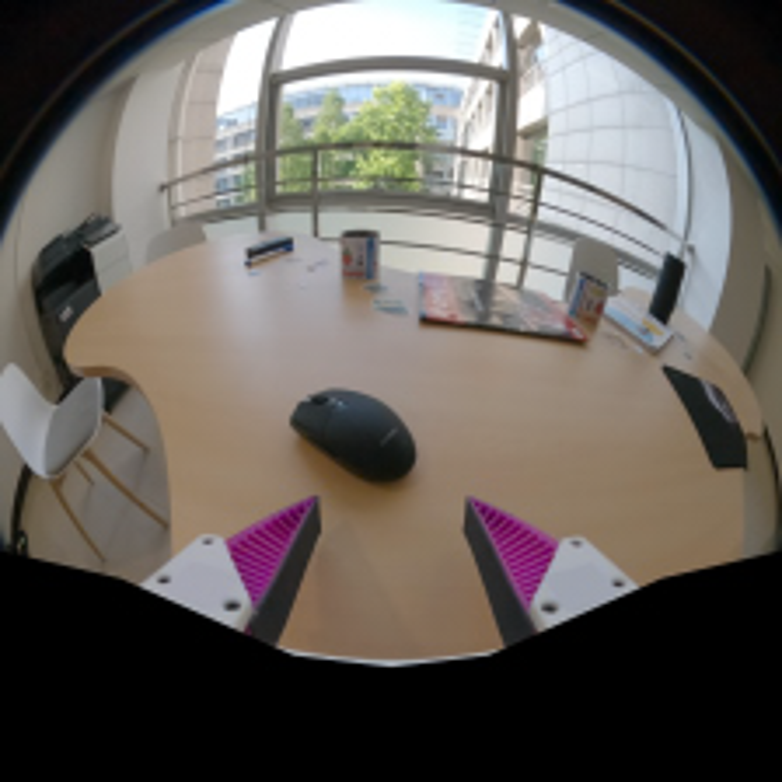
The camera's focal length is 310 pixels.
(1) I want to know how far the mouse at (357,431) is from the camera. [centimeters] Return JSON.
Solution: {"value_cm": 22.0}
(2) will need to grip the mouse at (357,431), how wide is it
[centimeters] Return JSON.
Solution: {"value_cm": 5.4}
